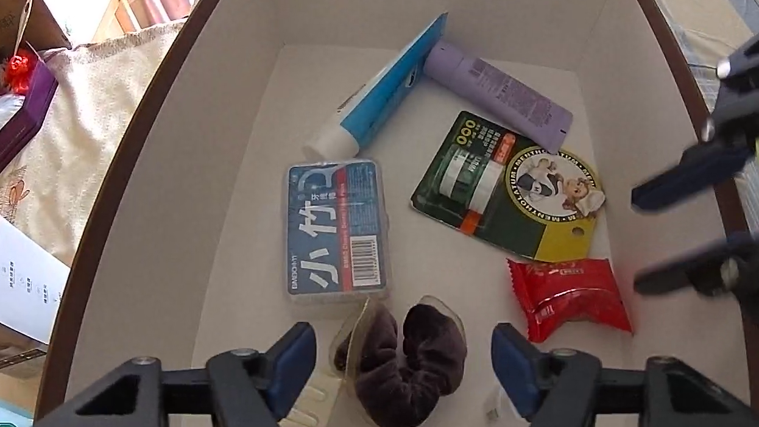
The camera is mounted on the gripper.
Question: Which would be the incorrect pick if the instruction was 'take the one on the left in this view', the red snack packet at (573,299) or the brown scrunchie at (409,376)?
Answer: The red snack packet.

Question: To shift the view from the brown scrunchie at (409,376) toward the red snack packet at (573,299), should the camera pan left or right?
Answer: Right.

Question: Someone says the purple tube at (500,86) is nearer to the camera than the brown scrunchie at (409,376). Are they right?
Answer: No.

